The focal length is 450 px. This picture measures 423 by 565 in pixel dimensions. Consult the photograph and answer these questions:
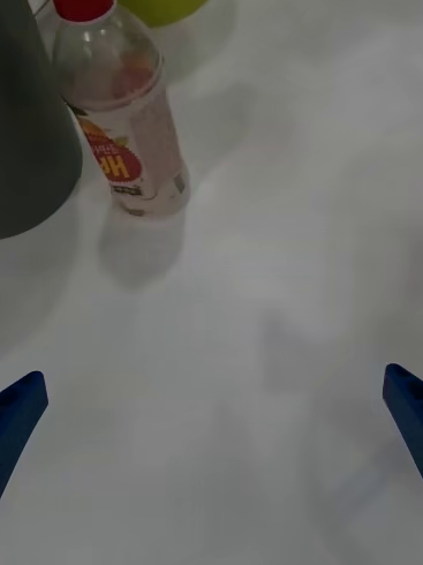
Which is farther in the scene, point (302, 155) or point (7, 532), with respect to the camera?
point (302, 155)

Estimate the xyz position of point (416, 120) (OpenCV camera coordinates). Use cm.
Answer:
(19.0, -15.0, 40.5)

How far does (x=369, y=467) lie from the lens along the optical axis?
1.040 feet

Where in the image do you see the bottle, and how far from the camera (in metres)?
(119, 90), 0.256 metres

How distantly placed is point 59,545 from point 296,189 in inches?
12.69

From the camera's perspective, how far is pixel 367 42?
0.439 meters

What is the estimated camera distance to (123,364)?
1.157ft

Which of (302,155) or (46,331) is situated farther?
(302,155)

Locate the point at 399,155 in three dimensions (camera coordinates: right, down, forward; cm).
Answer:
(16.8, -11.4, 39.5)

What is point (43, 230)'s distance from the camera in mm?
399

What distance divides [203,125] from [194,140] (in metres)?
0.019

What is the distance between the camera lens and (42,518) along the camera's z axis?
0.323 metres

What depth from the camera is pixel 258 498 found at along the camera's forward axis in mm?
316

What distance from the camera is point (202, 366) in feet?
1.141

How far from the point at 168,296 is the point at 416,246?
0.678 feet

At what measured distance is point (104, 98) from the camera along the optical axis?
257 mm

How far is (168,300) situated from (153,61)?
0.180 metres

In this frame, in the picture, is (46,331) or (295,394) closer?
(295,394)
